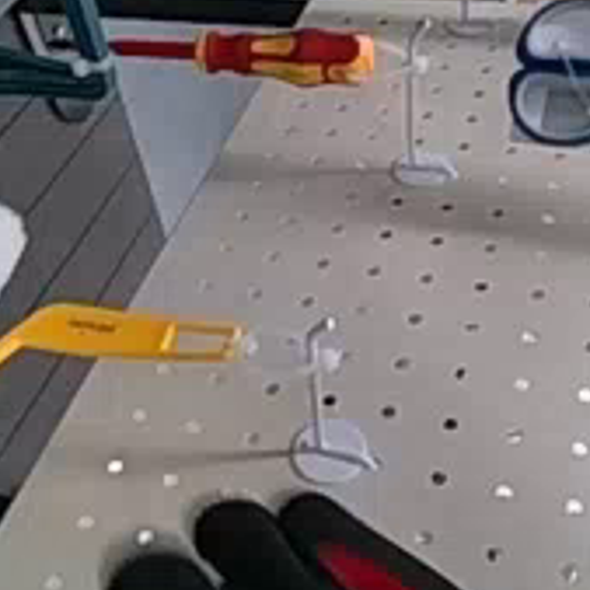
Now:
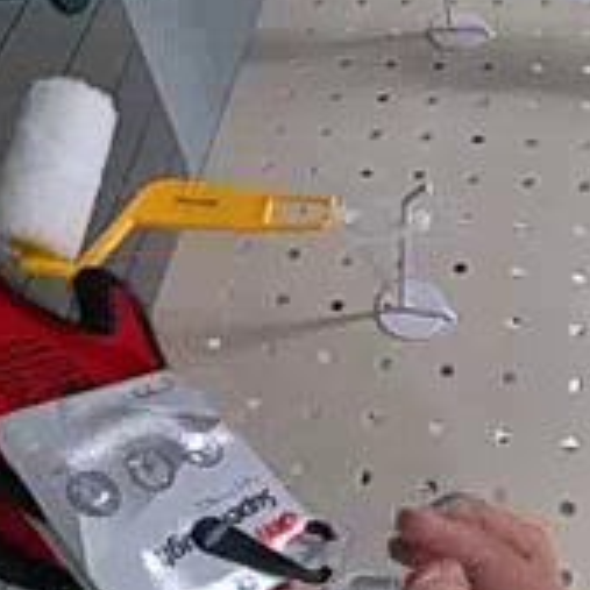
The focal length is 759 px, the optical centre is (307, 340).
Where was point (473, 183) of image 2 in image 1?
[415, 323]
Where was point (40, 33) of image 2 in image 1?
[32, 138]
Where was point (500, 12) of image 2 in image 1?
[467, 155]
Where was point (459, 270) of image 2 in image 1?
[387, 414]
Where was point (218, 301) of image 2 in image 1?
[128, 421]
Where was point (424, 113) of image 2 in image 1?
[375, 247]
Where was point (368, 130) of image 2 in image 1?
[316, 259]
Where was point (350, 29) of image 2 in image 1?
[316, 159]
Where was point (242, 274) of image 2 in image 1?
[159, 394]
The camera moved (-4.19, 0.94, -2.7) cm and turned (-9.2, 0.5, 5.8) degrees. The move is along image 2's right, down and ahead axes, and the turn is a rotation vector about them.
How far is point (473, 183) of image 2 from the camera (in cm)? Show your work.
Same point in image 1: (415, 323)
Lens distortion: small
With the camera's turn undone = (415, 323) rotated by (9.2, -0.5, -5.8) degrees = (402, 189)
Shift in x = 402 − 473 = -71 px
Pixels from centre = 402 − 307 = 95 px
Depth = (focal length × move right − pixels from centre × move ahead) / shift = (759 × (-4.19) − 95 × (-2.7)) / (-71) = (-3180.21 − (-256.5)) / (-71) = -2923.71 / (-71) = 41.2 cm
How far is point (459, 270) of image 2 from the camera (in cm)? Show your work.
Same point in image 1: (387, 414)
Lens distortion: small
With the camera's turn undone = (387, 414) rotated by (9.2, -0.5, -5.8) degrees = (381, 284)
Shift in x = 381 − 459 = -78 px
Pixels from centre = 381 − 307 = 74 px
Depth = (focal length × move right − pixels from centre × move ahead) / shift = (759 × (-4.19) − 74 × (-2.7)) / (-78) = (-3180.21 − (-199.8)) / (-78) = -2980.41 / (-78) = 38.2 cm
